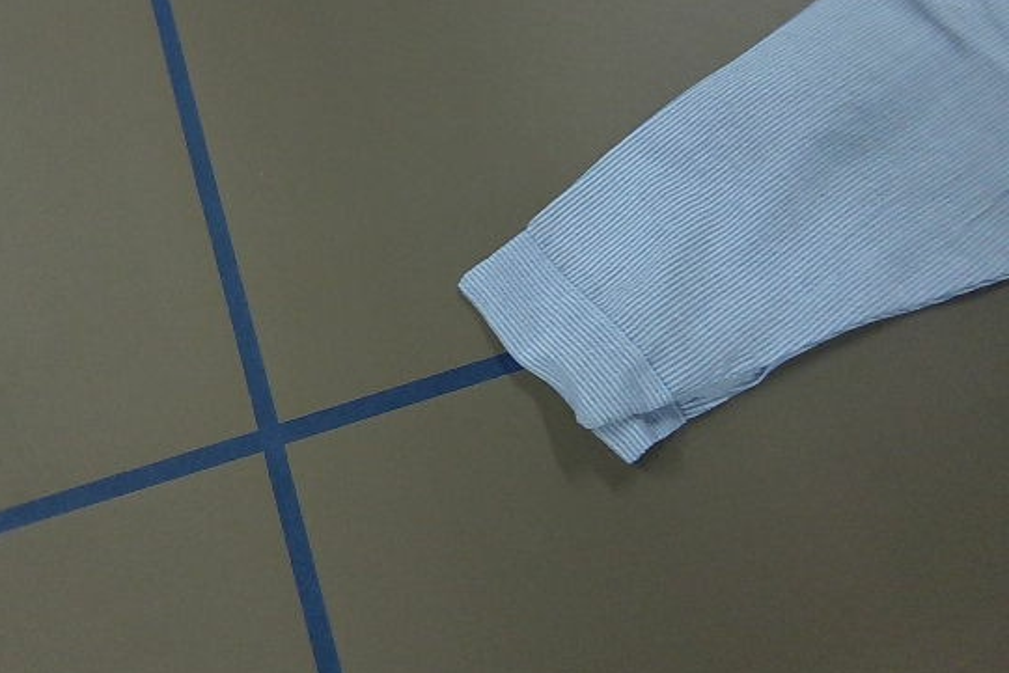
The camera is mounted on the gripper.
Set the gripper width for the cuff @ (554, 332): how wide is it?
approximately 4.1 cm
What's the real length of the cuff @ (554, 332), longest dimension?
approximately 11.2 cm
